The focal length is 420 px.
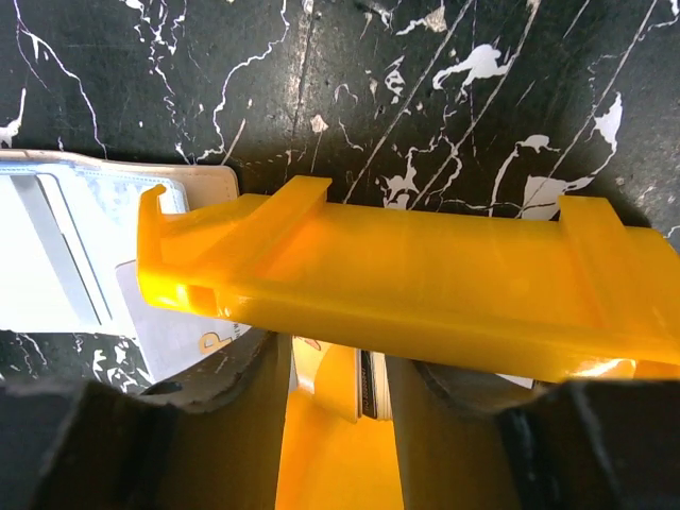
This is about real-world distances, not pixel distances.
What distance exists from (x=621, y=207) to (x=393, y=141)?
76 mm

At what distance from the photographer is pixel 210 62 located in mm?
145

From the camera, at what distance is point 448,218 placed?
0.140m

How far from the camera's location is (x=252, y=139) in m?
0.156

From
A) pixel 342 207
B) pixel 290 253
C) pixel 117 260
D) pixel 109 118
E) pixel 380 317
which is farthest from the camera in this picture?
pixel 117 260

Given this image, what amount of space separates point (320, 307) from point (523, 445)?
53 mm

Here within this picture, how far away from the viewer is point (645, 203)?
0.129m

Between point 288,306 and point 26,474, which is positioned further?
point 288,306

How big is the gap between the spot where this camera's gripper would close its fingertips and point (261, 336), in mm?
46

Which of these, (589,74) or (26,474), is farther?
(589,74)

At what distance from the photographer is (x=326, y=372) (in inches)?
6.77

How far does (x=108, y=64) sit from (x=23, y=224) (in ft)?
0.298

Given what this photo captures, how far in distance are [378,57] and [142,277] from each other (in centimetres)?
9.5

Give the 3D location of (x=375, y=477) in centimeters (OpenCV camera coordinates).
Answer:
(1.1, 7.9, 15.1)

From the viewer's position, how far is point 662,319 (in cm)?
8.5

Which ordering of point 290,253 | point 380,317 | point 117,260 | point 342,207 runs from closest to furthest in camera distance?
1. point 380,317
2. point 290,253
3. point 342,207
4. point 117,260

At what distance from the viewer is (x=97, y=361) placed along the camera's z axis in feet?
0.854

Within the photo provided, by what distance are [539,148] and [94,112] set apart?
17.0 cm

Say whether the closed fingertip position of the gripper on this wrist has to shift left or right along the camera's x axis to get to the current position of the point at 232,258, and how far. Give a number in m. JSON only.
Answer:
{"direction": "left", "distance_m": 0.026}

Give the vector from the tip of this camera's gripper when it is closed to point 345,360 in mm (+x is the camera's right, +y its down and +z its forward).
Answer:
(2, 21, 15)

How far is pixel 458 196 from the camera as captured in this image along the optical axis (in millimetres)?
145

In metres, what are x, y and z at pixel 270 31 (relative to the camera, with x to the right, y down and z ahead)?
(-0.024, -0.074, 0.135)

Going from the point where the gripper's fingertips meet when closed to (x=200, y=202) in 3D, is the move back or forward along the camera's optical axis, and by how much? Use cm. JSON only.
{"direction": "forward", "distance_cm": 1.9}

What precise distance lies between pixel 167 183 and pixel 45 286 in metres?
0.105

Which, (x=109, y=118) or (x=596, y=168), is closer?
(x=596, y=168)

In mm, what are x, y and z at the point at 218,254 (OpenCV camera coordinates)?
(-32, -1, 106)

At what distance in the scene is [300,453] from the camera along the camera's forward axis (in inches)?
6.28
